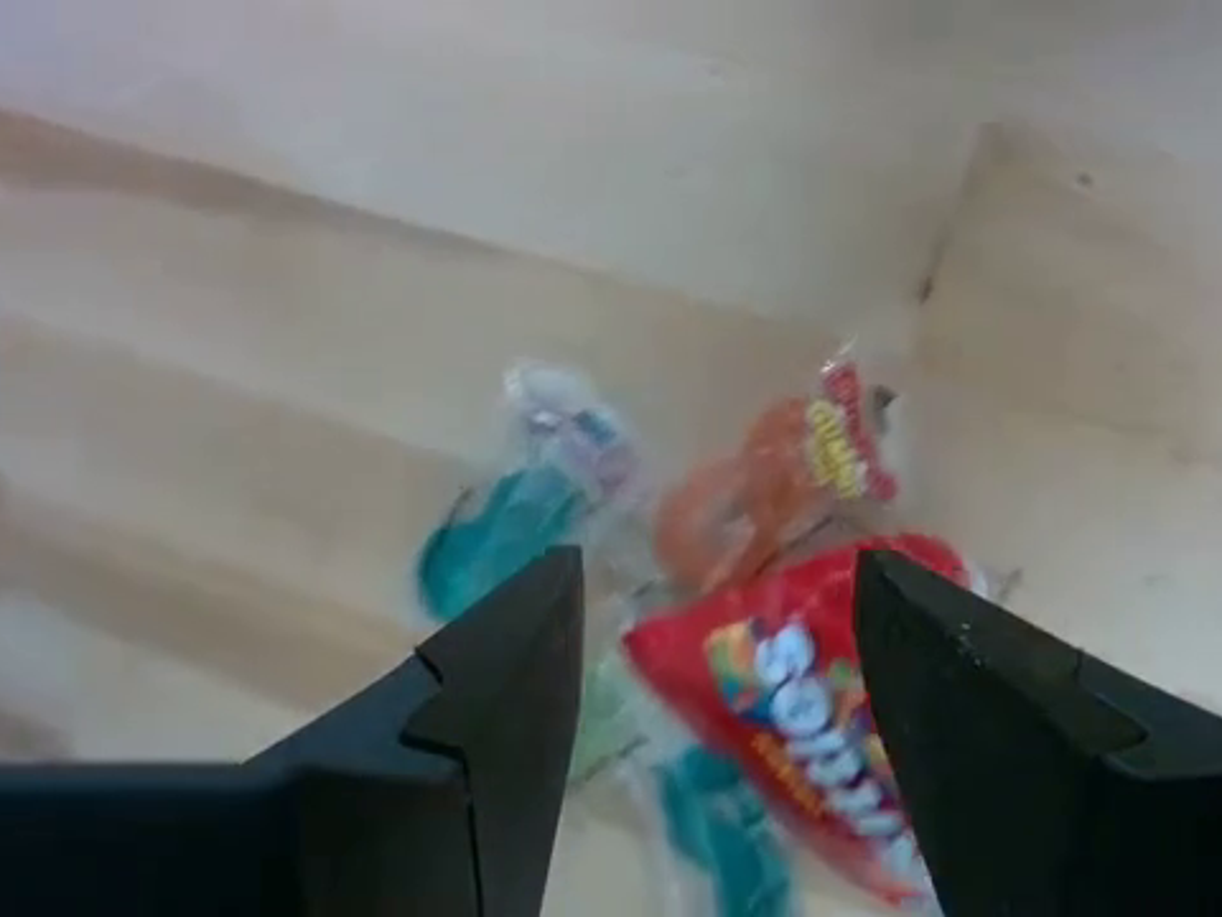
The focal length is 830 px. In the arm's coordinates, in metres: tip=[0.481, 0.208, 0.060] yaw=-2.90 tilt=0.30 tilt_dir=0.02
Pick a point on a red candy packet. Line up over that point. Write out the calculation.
Red candy packet: at (749, 661)
Spot straight below the gripper: (802, 470)
Offset right in the image ~ -0.005 m
Offset up in the image ~ -0.029 m
Image right, in the arm's axes = (cos(yaw), sin(yaw)) = (cos(-2.90), sin(-2.90)) = (-0.971, -0.239)
Image up, in the arm's axes = (-sin(yaw), cos(yaw)) = (0.239, -0.971)
Move = offset right * image right + offset up * image up = -0.005 * (-0.971, -0.239) + (-0.029) * (0.239, -0.971) = (-0.002, 0.029) m
New position = tip + move = (0.481, 0.208) + (-0.002, 0.029) = (0.479, 0.237) m
Length of the move = sqrt((-0.002)**2 + 0.029**2) = 0.029 m
Lined up before the move (within 0.02 m)? 0.029 >= 0.02, so no
